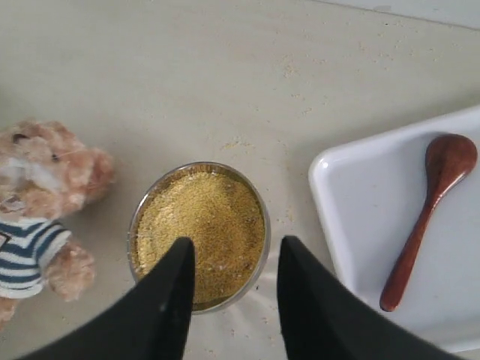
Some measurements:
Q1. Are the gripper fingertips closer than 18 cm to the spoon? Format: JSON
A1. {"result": false}

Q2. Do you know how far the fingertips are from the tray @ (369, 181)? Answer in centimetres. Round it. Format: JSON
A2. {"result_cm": 28}

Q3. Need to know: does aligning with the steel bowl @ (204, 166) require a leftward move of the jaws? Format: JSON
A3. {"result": true}

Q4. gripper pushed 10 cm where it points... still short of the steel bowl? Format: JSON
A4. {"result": true}

